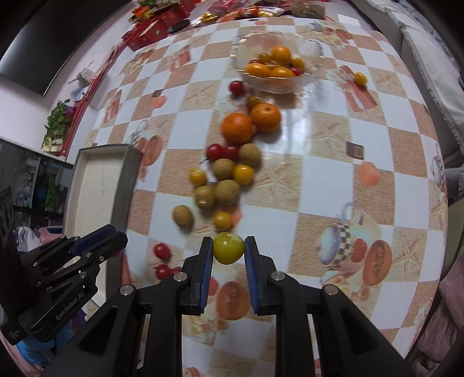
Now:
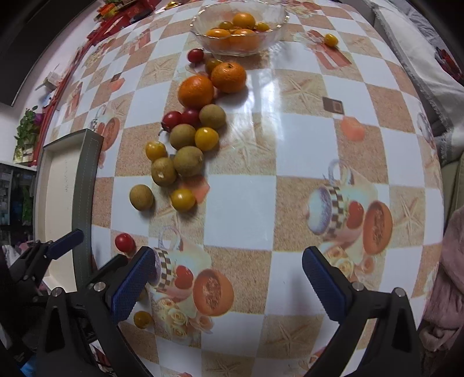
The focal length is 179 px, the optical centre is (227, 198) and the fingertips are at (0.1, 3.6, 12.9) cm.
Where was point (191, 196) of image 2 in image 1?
[227, 221]
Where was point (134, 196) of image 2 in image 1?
[177, 215]
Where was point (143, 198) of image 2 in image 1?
[185, 217]
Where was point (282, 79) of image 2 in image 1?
[313, 121]
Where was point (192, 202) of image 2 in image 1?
[227, 226]
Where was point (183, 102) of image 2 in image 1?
[225, 137]
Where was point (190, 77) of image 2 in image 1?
[232, 114]
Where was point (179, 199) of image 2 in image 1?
[217, 222]
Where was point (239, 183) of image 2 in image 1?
[267, 215]
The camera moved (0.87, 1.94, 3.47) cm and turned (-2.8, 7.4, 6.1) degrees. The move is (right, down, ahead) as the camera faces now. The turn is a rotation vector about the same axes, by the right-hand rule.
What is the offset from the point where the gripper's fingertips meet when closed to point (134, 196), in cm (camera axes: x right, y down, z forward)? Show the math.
In image 1: (177, 215)
Lens distortion: too large to triangulate
Estimated depth ≈ 15.8 cm
Right of the camera ≈ -9.1 cm
Down from the camera ≈ -0.2 cm
From the fingertips = (right, down, depth) - fingertips = (-9.1, -0.2, 15.8) - (0.1, 3.6, 12.9) = (-9.2, -3.8, 2.9) cm
Is that point where the fingertips would close? no
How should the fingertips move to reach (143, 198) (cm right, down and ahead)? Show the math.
In image 1: (185, 217)
Lens distortion: too large to triangulate
Estimated depth ≈ 15.9 cm
Right of the camera ≈ -8.1 cm
Down from the camera ≈ 0.0 cm
From the fingertips = (right, down, depth) - fingertips = (-8.1, 0.0, 15.9) - (0.1, 3.6, 12.9) = (-8.2, -3.6, 3.0) cm
Is that point where the fingertips would close? no
